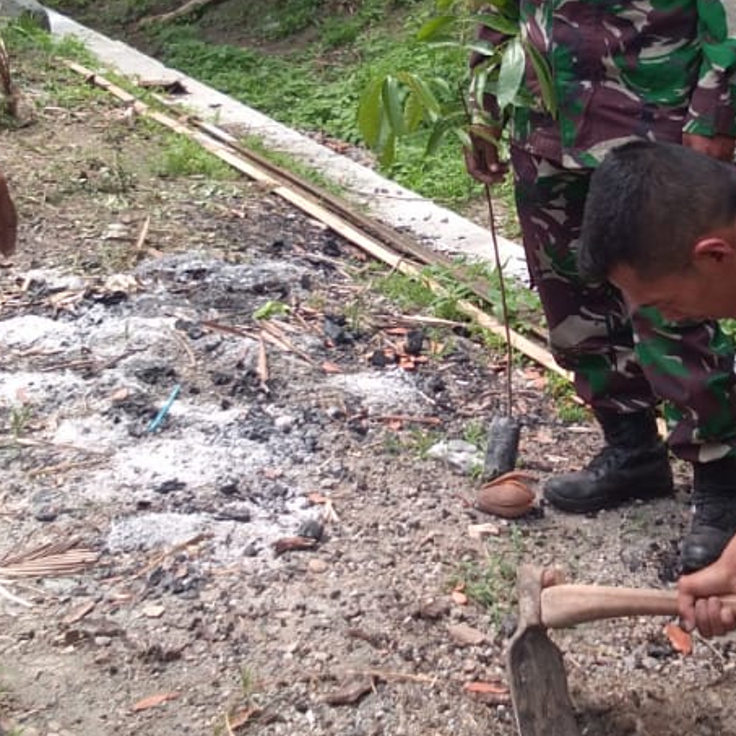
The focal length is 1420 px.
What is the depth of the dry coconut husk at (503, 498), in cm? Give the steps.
Edges: (475, 496), (539, 496)
Actual size ≈ 15.5 cm
Size in the image = 539 − 475 = 64 px
Distance from the camera = focal length × actual size / size in the image = 1420 × 15.5 / 64 = 343.9 cm
